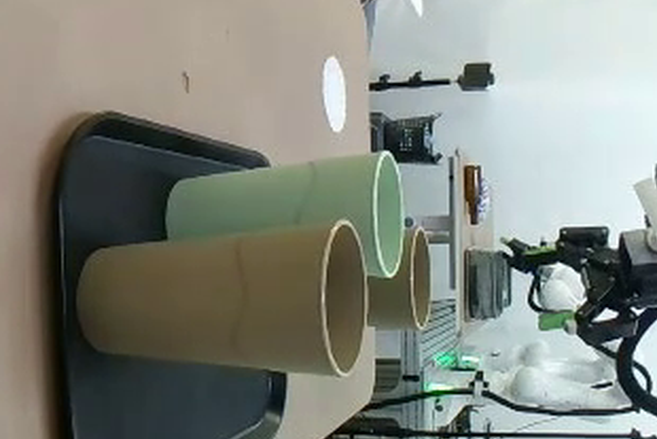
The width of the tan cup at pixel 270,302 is 2.6 inches.
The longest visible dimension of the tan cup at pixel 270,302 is 6.6 inches.
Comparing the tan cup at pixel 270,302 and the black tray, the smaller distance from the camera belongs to the tan cup.
